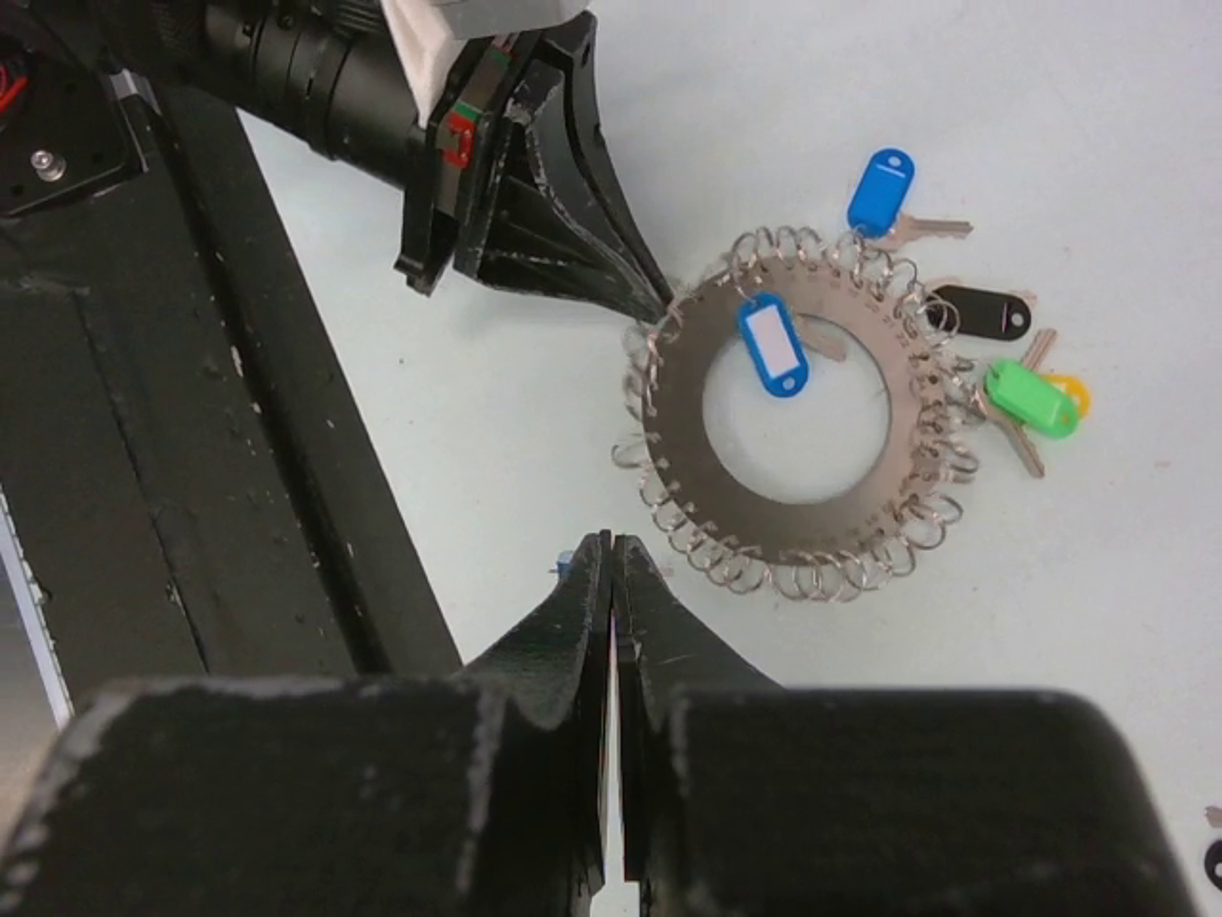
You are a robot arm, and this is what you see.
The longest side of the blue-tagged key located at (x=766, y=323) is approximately 4.8 centimeters.
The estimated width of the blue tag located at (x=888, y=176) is 2.2 centimeters.
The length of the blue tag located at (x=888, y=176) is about 4.4 centimeters.
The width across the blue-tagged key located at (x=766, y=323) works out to 2.2 centimeters.
